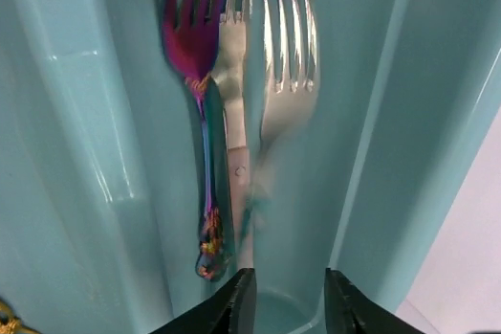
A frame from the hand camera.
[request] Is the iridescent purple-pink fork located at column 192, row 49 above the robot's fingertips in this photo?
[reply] Yes.
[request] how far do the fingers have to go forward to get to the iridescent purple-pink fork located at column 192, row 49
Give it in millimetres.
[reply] Approx. 61 mm.
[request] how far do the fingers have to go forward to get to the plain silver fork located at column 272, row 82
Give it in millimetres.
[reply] Approx. 79 mm.
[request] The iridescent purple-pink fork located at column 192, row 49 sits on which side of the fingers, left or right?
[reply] Left.
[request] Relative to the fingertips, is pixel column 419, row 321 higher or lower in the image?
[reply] Lower.
